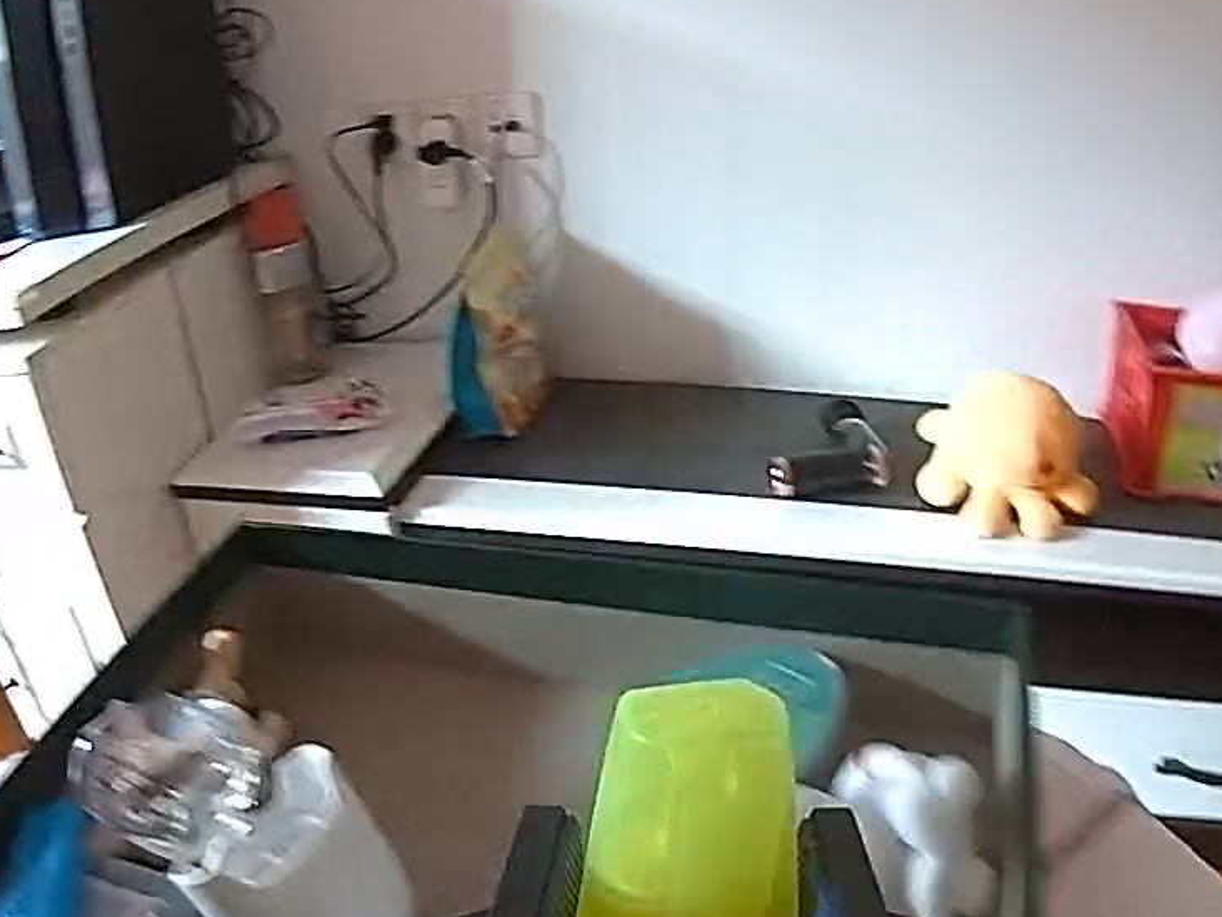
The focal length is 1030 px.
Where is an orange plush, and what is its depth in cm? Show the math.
Pixel: (1009, 440)
Edges: (1007, 374), (1007, 532)
Apparent span = 532 − 374 = 158 px
Real span ≈ 16.0 cm
Depth = focal length × real span / apparent span = 1030 × 16.0 / 158 = 104.3 cm
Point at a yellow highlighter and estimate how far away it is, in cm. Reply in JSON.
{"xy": [694, 869], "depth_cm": 10.1}
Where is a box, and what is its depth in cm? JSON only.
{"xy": [1221, 440], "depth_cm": 99.9}
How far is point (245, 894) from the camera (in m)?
0.220
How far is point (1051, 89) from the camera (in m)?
1.024
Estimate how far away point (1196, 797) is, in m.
1.043
